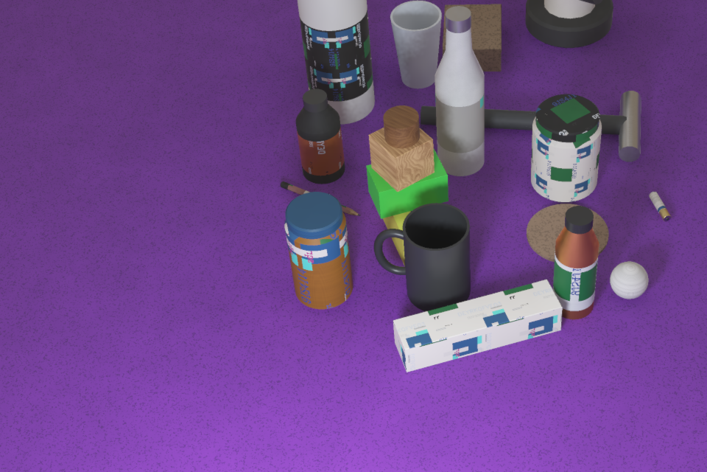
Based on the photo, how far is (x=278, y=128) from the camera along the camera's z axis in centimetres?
170.9

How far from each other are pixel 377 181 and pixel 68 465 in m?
0.47

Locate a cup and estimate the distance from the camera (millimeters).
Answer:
[417,41], 1678 millimeters

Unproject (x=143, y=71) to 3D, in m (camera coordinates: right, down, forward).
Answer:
(-0.303, -0.236, 1.819)

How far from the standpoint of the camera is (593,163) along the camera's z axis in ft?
5.03

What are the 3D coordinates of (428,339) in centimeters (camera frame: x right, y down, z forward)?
(8.2, 11.3, 138.1)

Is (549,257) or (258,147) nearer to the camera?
(549,257)

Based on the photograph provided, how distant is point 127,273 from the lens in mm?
1541

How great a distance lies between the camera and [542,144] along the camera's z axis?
1514mm

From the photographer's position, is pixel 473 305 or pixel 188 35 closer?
pixel 473 305

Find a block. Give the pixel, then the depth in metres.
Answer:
[401,160], 1.437 metres

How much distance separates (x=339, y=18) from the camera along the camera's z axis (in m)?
1.58

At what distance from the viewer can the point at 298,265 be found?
4.681ft

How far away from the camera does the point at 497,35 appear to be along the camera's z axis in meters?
1.75

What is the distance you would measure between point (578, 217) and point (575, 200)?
0.708ft

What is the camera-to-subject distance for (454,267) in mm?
1409

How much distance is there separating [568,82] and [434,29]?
0.20 m

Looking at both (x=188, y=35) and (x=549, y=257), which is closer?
(x=549, y=257)

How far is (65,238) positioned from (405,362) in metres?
0.48
